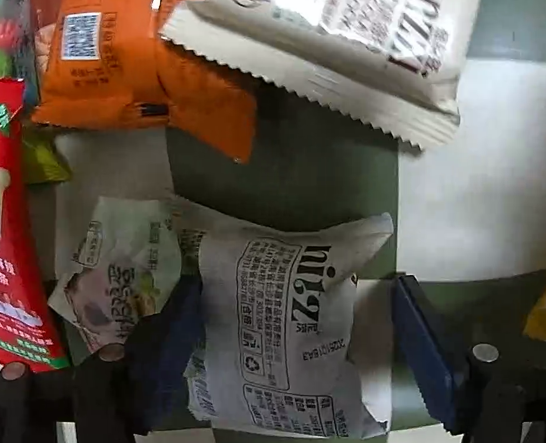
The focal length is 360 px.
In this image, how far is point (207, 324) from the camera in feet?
0.37

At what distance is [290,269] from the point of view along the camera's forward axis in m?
0.10

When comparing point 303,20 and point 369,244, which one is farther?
point 369,244

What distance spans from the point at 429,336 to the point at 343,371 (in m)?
0.03

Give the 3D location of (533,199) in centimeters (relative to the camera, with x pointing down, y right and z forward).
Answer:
(-0.5, 8.6, 9.7)

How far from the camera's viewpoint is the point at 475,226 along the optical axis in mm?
103

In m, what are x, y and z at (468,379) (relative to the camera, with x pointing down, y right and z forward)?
(0.035, 0.040, 0.063)

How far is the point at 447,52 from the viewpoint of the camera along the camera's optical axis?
0.245 ft

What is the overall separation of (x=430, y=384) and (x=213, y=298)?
0.223 feet

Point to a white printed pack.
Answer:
[289,327]

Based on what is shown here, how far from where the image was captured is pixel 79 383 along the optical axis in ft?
0.21

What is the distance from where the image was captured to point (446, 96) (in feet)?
0.26

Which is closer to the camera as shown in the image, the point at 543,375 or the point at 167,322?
the point at 543,375

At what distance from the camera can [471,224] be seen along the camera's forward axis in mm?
103

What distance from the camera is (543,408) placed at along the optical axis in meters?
0.05

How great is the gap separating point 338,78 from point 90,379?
92 millimetres

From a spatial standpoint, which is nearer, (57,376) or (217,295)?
(57,376)

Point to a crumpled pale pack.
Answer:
[117, 264]

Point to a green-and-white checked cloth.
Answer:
[482, 175]

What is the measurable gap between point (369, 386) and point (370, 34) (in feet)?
0.37
